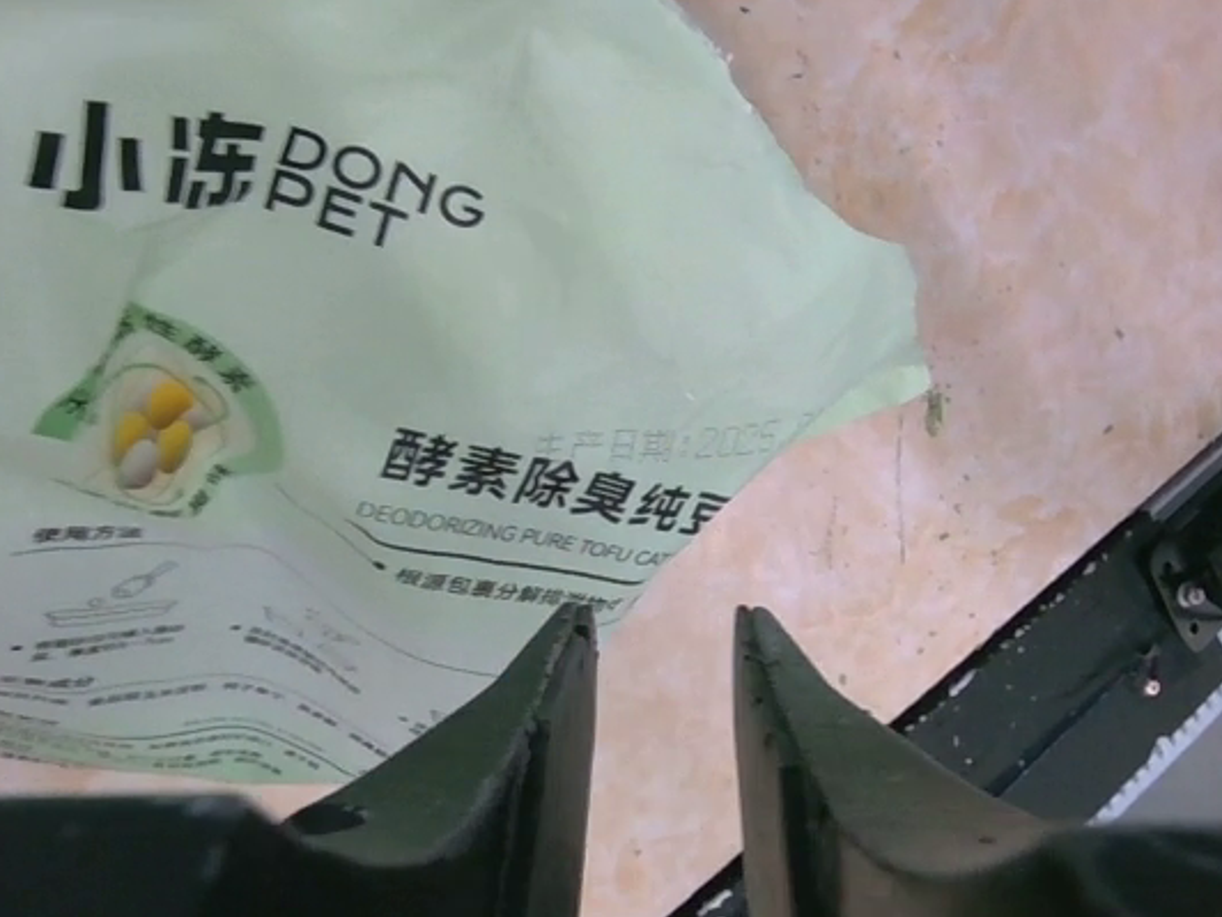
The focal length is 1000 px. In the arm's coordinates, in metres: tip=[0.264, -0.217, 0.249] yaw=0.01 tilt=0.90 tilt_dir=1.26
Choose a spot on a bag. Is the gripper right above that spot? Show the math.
Bag: pixel (279, 295)
Where the gripper would land: (565, 590)
Error right in the image ≈ -0.053 m
Error up in the image ≈ 0.054 m
Image right, in the arm's axes = (cos(yaw), sin(yaw)) = (cos(0.01), sin(0.01)) = (1.000, 0.010)
Image up, in the arm's axes = (-sin(yaw), cos(yaw)) = (-0.010, 1.000)
Move = error right × image right + error up × image up = -0.053 × (1.000, 0.010) + 0.054 × (-0.010, 1.000) = (-0.054, 0.053) m
Goal = tip + move = (0.264, -0.217) + (-0.054, 0.053) = (0.210, -0.164) m
Length of the move = √((-0.054)² + 0.053²) = 0.076 m
Lined up (within 0.02 m)? 0.076 ≥ 0.02, so no
